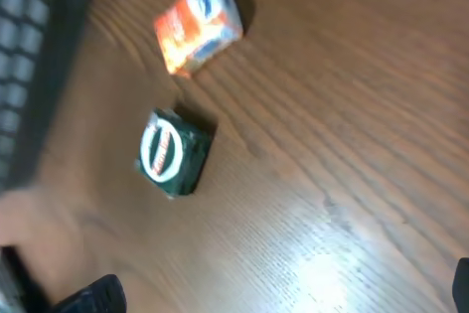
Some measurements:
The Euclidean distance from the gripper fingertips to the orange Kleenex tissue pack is 231 mm.
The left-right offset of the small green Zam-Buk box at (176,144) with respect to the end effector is 92 mm left.
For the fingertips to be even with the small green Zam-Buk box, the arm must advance 194 mm.
